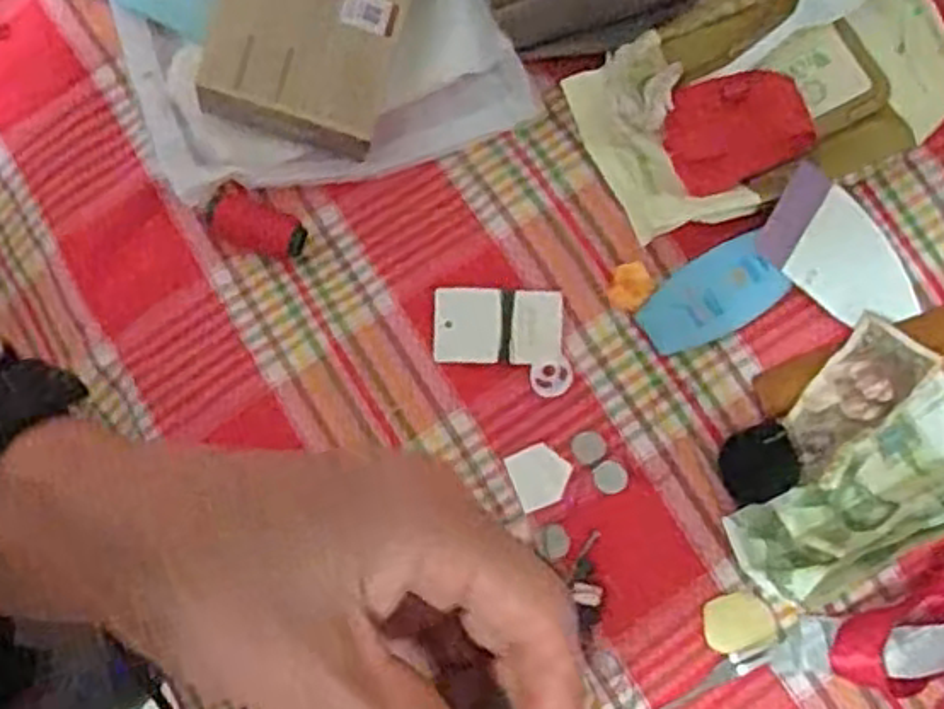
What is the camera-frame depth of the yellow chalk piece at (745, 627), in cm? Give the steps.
Edges: (702, 625), (779, 625)
True span parallel to the image plane ≈ 4.0 cm
Span in the image = 779 − 702 = 77 px
Focal length ≈ 1000 px
Distance from the camera = focal length × true span ÷ span in the image = 1000 × 4.0 ÷ 77 = 51.9 cm
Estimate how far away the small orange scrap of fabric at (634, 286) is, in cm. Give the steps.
Edges: (631, 261), (631, 312)
True span parallel to the image plane ≈ 2.8 cm
Span in the image = 312 − 261 = 51 px
Distance from the camera = focal length × true span ÷ span in the image = 1000 × 2.8 ÷ 51 = 54.9 cm
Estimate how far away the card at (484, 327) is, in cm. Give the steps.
Edges: (432, 325), (562, 327)
True span parallel to the image plane ≈ 7.2 cm
Span in the image = √((562 − 432)² + (327 − 325)²) = 130 px
Distance from the camera = focal length × true span ÷ span in the image = 1000 × 7.2 ÷ 130 = 55.4 cm
